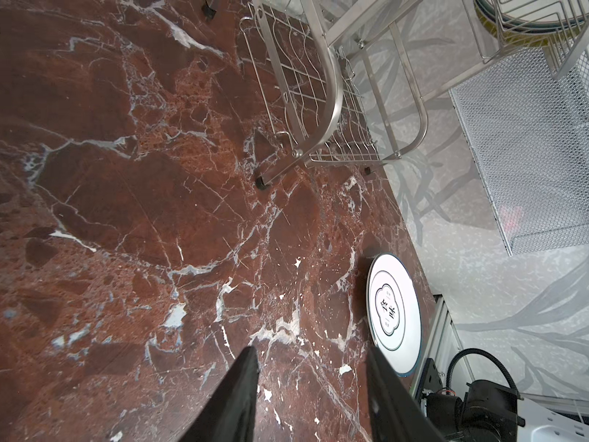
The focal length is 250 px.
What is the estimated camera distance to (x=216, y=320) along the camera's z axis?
0.250 meters

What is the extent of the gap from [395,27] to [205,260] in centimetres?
51.7

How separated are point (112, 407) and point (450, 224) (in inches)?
27.49

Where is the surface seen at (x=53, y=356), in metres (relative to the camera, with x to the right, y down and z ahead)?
(-0.155, 0.082, 0.176)

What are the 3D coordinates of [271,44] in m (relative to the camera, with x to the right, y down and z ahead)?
(-0.025, -0.188, 0.286)

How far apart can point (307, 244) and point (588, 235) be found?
558 millimetres

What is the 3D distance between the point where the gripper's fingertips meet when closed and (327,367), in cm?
27.1

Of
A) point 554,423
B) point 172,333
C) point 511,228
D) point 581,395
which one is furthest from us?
point 581,395

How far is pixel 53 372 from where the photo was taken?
0.174m

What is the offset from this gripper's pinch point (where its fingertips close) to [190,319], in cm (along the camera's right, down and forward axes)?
(-10.1, 3.3, 14.0)

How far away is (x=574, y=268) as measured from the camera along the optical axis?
48.6 cm

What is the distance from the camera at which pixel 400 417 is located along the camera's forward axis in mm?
60

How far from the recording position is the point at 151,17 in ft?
0.941

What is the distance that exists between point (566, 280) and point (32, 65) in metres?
0.890

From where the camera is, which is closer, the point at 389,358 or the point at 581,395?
the point at 389,358

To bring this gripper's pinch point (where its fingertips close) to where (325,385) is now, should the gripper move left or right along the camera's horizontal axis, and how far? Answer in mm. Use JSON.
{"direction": "right", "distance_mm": 34}

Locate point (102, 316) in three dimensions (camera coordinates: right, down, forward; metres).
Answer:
(-0.140, 0.066, 0.197)

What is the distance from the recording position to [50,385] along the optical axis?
6.77 inches

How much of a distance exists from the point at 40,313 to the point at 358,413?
0.362 meters

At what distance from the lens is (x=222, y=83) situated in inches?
13.07

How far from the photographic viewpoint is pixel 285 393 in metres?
0.278

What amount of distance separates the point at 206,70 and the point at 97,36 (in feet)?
0.346

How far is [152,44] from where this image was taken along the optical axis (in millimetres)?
279

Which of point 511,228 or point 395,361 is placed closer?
point 395,361

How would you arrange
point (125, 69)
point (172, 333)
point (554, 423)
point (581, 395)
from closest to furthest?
point (172, 333), point (125, 69), point (554, 423), point (581, 395)

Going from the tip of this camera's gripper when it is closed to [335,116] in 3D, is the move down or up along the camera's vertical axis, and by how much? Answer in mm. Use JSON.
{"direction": "up", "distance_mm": 143}

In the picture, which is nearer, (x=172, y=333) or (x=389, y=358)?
(x=172, y=333)
